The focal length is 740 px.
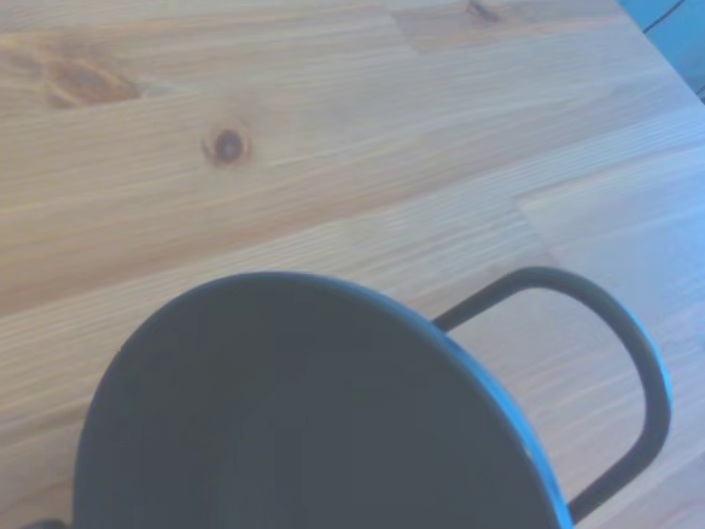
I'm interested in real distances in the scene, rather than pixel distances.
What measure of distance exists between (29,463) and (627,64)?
38.6 centimetres

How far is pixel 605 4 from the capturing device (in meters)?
0.475

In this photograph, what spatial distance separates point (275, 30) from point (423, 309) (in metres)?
0.157

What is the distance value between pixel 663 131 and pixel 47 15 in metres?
0.323

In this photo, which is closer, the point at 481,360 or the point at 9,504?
the point at 9,504

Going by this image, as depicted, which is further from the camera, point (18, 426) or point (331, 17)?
point (331, 17)

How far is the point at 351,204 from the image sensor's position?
31.4 cm

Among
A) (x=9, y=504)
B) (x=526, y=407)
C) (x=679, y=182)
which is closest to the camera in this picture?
(x=9, y=504)

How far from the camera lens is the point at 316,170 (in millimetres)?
317

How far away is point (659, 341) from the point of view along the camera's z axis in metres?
0.334

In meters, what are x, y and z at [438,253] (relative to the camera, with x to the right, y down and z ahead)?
(0.037, -0.005, 0.317)

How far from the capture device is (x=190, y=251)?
0.274 meters

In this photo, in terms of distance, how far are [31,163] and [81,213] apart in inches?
1.04

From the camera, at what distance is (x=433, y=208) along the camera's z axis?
1.081 feet

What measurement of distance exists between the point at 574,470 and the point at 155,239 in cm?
17.8

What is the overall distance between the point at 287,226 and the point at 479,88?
5.89 inches

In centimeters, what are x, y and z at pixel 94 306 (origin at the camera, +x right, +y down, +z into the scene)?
(-8.6, 1.4, 25.0)

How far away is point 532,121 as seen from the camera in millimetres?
387

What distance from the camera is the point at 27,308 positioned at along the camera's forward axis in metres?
0.242

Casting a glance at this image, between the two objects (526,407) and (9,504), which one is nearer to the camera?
(9,504)

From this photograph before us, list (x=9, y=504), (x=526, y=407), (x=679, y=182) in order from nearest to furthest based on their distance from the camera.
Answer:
(x=9, y=504)
(x=526, y=407)
(x=679, y=182)

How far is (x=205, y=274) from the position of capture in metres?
0.272

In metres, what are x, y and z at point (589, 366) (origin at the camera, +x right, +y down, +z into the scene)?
(0.099, 0.043, 0.311)
